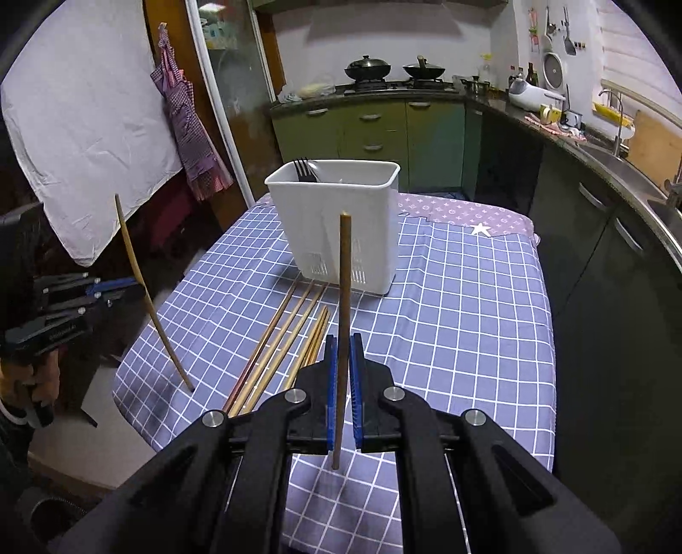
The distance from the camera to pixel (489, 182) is 47.7 in.
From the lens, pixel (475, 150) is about 51.3 in away.
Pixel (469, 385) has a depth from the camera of 9.4 in.
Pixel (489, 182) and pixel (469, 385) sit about 53.9 in from each other.
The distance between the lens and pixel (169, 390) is 11.0 in.
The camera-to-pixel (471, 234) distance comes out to 15.7 in.
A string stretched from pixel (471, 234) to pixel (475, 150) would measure 51.6 in.
